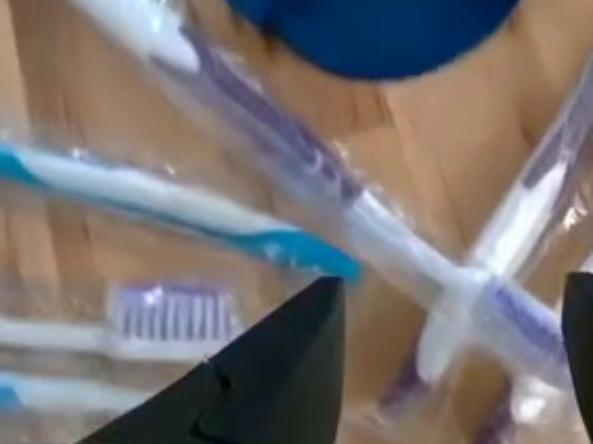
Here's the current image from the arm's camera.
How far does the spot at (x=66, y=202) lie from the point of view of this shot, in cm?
Around 17.1cm
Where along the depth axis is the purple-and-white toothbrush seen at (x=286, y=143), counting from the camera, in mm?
Around 170mm
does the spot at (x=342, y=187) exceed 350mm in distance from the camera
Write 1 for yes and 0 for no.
0
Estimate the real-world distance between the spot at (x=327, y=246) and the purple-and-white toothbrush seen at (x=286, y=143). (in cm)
Around 2.8cm
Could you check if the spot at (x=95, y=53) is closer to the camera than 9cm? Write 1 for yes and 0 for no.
0
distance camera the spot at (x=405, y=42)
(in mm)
Around 175mm
